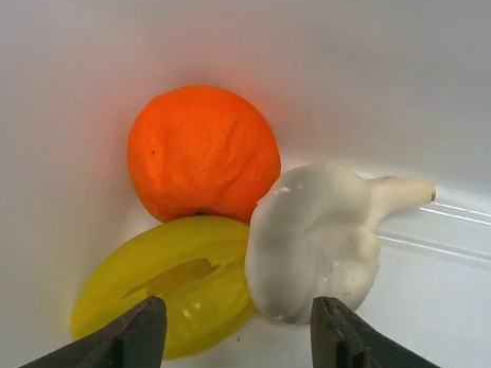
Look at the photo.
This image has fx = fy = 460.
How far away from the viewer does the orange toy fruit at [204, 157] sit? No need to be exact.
The depth is 0.20 m.
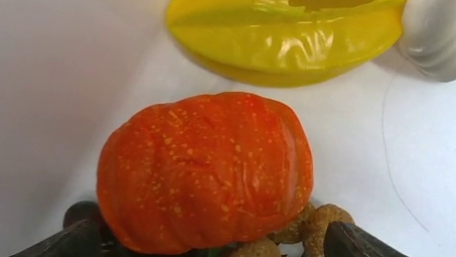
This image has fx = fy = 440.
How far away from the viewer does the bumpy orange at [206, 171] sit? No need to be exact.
The depth is 0.13 m.
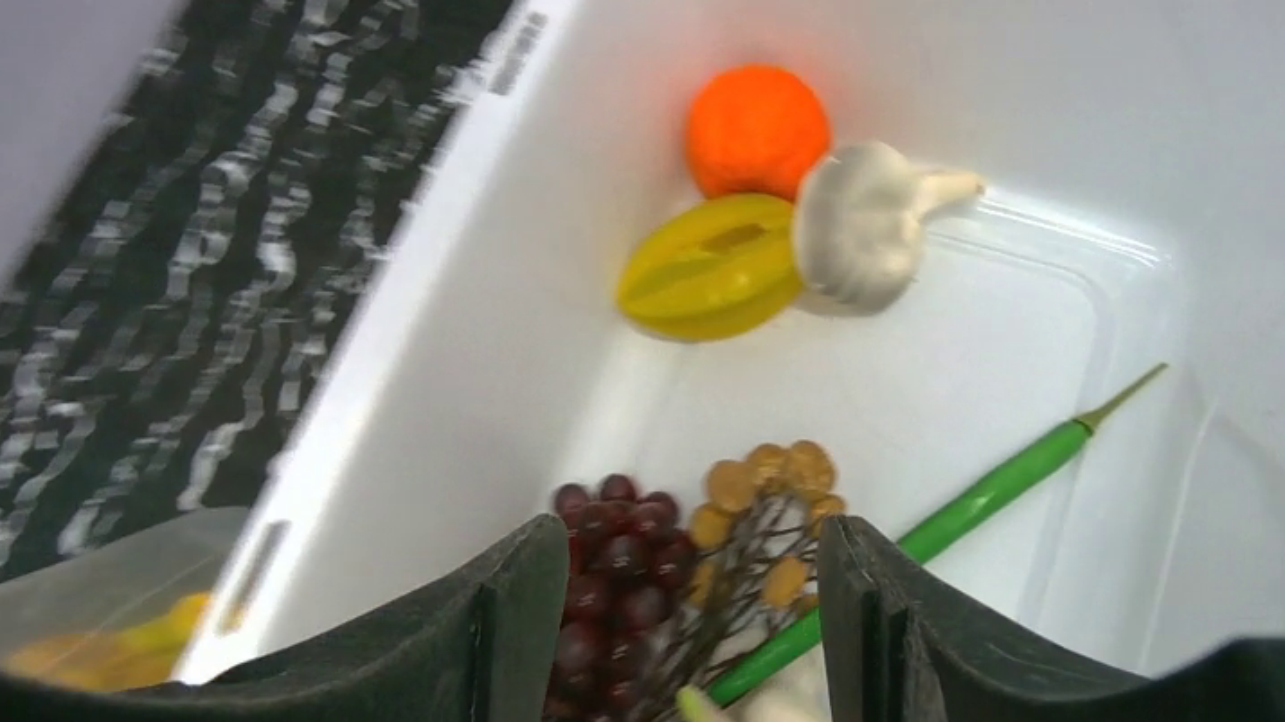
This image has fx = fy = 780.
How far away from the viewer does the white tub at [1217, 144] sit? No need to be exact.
The depth is 0.32 m.
